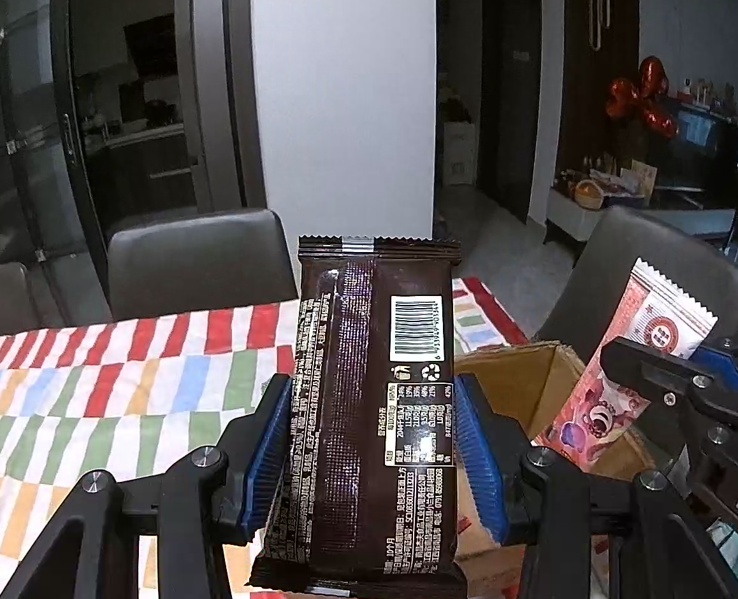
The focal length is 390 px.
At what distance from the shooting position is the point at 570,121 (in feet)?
6.57

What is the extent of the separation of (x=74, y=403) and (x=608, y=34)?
286.1 cm

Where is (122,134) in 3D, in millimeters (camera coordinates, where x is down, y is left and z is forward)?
(-1428, 2188, 2732)

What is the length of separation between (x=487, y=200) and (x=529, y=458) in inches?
130.62

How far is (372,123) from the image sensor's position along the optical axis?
3.928 feet

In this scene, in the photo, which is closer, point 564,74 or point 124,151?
point 564,74

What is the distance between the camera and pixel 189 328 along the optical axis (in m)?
0.56

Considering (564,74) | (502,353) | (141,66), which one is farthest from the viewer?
(141,66)

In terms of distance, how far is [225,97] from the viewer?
3.734ft

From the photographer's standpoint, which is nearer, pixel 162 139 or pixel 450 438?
pixel 450 438

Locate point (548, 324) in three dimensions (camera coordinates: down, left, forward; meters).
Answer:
(0.059, -0.404, 0.818)

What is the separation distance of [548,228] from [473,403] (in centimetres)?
261.6

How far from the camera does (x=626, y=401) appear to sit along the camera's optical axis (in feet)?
0.43

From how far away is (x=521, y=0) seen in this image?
202.8 cm

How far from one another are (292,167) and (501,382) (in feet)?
3.68

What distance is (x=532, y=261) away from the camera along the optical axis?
222.9cm

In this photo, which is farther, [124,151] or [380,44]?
[124,151]

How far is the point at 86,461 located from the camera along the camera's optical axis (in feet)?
1.12

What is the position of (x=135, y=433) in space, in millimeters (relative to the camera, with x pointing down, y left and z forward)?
(163, 277, 388)

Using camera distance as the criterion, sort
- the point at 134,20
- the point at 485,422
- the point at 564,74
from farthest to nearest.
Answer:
the point at 134,20
the point at 564,74
the point at 485,422

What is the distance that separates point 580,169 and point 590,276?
186.2 centimetres

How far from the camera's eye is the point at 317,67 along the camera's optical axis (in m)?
1.06

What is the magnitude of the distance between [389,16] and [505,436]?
1302 mm
